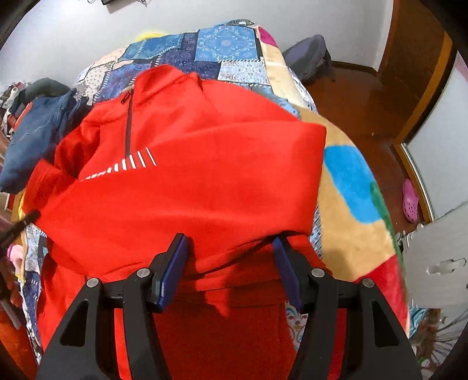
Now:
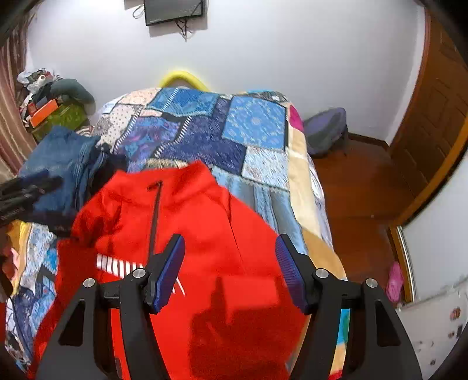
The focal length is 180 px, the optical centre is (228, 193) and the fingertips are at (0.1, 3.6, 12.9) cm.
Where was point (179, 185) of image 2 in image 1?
[149, 82]
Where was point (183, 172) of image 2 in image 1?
[152, 72]
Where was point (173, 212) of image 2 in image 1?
[146, 106]
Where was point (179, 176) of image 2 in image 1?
[148, 75]
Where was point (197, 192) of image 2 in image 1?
[169, 83]
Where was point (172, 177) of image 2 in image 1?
[141, 79]
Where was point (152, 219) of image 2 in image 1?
[127, 121]
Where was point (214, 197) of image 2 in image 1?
[188, 83]
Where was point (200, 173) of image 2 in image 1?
[170, 69]
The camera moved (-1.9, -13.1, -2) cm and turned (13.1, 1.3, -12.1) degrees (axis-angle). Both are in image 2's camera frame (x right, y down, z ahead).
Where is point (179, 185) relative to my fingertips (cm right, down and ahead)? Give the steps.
Same point in image 1: (149, 82)
Lens distortion: too large to triangulate
Depth by eye ~ 28.8 cm
Right of the camera ~ -8.1 cm
Down from the camera ~ -1.4 cm
Offset = (right, down, depth) - fingertips = (-8.1, -1.4, 28.8) - (0.1, 3.6, 12.9) = (-8.2, -5.0, 15.9) cm
Is that point where the fingertips would close? no
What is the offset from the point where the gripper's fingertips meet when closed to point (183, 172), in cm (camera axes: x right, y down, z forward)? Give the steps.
Same point in image 1: (152, 72)
Lens distortion: too large to triangulate
Depth by eye ~ 29.4 cm
Right of the camera ~ -7.6 cm
Down from the camera ~ -3.5 cm
Offset = (right, down, depth) - fingertips = (-7.6, -3.5, 29.4) - (0.1, 3.6, 12.9) = (-7.7, -7.1, 16.5) cm
Is that point where the fingertips would close? no
